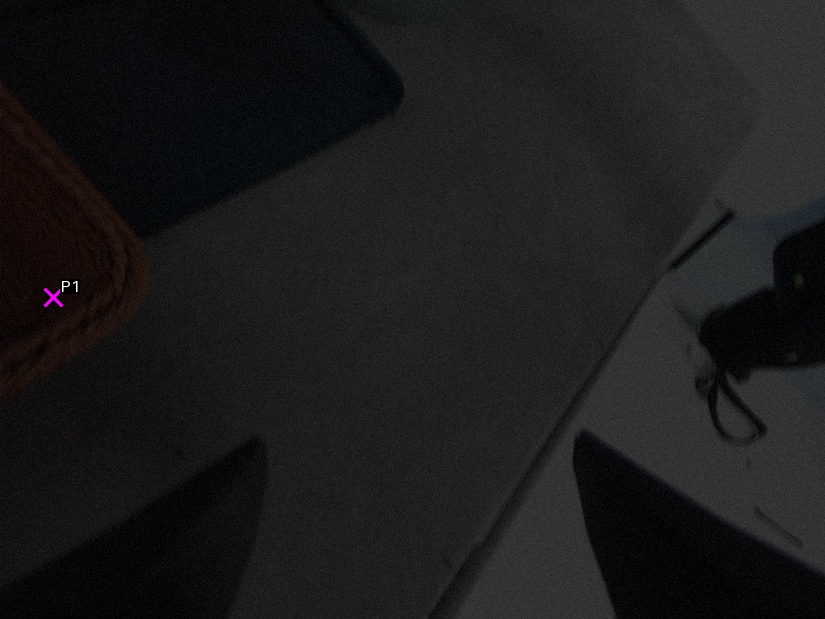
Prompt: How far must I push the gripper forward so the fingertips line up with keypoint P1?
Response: Around 157mm forward.

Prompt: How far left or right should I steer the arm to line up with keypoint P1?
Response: About 175mm left.

